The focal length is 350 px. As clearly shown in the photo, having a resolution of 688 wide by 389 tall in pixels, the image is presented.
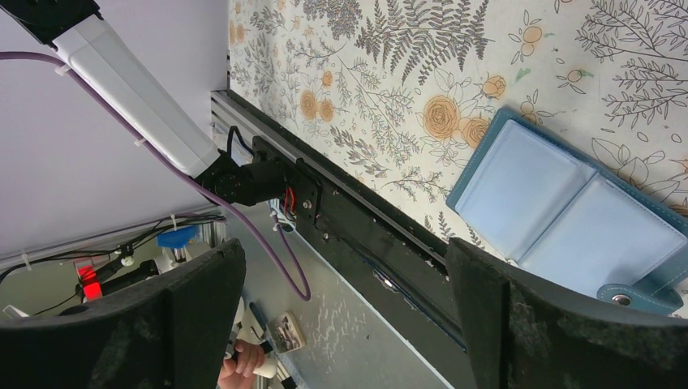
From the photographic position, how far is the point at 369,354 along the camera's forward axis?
50.5cm

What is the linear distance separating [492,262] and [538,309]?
3.0 cm

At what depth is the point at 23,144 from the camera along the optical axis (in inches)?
22.86

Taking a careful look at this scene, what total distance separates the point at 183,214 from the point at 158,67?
0.34 m

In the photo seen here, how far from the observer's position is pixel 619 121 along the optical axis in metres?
0.22

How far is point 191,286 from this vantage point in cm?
9.7

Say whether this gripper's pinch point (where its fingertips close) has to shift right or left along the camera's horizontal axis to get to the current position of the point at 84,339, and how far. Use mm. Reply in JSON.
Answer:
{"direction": "left", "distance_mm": 43}

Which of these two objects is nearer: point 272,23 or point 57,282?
point 272,23

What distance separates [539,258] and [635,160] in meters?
0.09

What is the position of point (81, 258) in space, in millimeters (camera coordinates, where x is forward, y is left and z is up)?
(719, 550, -123)

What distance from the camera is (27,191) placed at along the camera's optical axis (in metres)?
0.62

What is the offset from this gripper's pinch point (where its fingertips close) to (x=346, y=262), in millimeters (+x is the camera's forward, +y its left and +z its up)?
(342, 0, -72)

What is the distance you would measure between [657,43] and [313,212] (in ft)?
1.33

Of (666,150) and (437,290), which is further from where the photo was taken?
(437,290)

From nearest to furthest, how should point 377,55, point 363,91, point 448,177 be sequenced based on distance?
point 448,177, point 377,55, point 363,91

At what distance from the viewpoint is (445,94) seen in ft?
1.03

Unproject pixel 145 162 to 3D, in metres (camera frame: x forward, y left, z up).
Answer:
(0.719, 0.416, 0.075)

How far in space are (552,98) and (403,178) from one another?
6.44 inches

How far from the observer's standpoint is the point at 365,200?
43.8 centimetres

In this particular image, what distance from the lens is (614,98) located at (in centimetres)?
22.2

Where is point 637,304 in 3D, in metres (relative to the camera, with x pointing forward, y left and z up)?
(0.210, -0.176, -0.064)

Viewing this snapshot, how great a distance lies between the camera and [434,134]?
335mm

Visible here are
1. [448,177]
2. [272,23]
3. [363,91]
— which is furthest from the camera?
[272,23]

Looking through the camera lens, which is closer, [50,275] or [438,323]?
[438,323]

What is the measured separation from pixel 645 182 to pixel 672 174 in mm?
14

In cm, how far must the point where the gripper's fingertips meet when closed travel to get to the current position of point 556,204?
18.5

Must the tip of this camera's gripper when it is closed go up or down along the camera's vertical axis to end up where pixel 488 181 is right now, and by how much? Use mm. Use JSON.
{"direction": "up", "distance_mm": 32}
